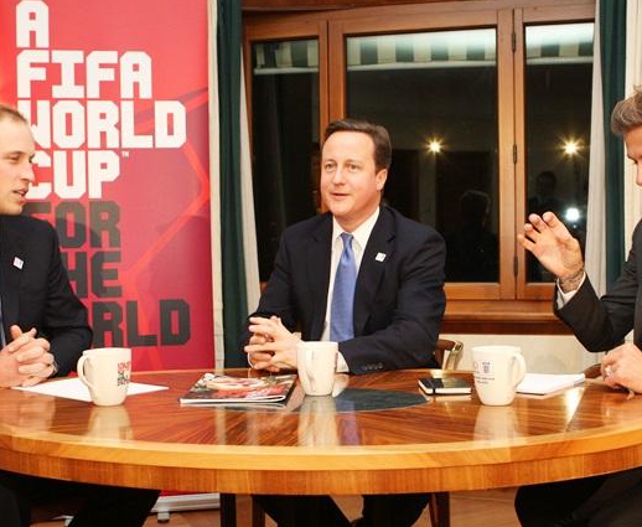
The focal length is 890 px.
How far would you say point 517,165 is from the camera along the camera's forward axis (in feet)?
13.9

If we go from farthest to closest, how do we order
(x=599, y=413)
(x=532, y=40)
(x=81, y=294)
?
(x=532, y=40) > (x=81, y=294) > (x=599, y=413)

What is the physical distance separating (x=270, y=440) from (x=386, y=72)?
3478 mm

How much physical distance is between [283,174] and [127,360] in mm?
3160

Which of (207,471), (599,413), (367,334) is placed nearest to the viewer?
(207,471)

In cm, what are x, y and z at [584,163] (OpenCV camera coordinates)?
(127, -49, 430)

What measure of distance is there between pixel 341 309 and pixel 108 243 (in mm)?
1437

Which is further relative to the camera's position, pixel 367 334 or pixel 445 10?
pixel 445 10

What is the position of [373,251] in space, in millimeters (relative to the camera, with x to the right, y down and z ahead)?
(149, -35, 2522)

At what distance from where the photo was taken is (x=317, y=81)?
179 inches

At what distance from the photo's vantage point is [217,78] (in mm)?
4191

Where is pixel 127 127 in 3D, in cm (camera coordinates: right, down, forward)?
(-78, -55, 362)

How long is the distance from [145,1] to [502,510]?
254 cm

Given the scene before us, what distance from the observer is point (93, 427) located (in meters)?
1.43

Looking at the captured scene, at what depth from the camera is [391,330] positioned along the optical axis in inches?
89.3

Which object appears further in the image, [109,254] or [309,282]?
[109,254]

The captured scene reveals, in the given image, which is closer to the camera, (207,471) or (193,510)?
(207,471)

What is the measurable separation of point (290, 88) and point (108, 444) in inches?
140

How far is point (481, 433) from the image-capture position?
52.6 inches

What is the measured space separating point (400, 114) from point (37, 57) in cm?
180

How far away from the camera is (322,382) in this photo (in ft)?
5.63

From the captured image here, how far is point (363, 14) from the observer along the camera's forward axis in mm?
4380

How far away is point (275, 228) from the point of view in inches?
186
